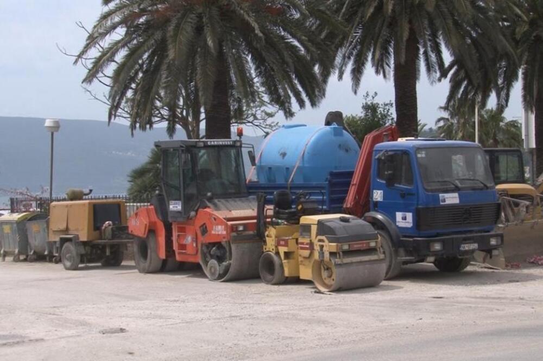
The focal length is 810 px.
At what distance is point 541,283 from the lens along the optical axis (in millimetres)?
15094

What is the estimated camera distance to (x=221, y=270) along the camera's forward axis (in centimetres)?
1672

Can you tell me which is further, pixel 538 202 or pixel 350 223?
pixel 538 202

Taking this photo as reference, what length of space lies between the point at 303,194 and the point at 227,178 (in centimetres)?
200

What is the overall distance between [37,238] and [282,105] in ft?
27.1

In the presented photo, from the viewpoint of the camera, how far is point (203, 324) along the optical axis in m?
11.3

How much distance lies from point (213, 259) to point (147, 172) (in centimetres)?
1543

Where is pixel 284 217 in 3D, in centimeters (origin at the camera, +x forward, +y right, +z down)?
(1575, 26, 72)

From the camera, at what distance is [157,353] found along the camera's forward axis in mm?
9406

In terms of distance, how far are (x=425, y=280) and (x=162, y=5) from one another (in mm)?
10561

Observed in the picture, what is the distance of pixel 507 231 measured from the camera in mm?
17922

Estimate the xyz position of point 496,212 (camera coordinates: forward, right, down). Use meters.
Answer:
(16.06, 4.46, 0.63)

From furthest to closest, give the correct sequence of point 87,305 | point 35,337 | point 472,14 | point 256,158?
point 472,14
point 256,158
point 87,305
point 35,337

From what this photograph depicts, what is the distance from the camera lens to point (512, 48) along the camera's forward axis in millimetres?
25375

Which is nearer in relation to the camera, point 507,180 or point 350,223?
point 350,223

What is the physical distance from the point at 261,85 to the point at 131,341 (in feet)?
47.8

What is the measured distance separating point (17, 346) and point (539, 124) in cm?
2360

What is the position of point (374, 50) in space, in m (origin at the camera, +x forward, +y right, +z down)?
(23.56, 2.99, -3.78)

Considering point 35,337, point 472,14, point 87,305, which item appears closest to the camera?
point 35,337

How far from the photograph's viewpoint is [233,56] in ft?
69.7

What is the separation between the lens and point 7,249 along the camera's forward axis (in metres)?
25.8

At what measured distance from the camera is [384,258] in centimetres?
1471

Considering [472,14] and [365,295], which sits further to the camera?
[472,14]
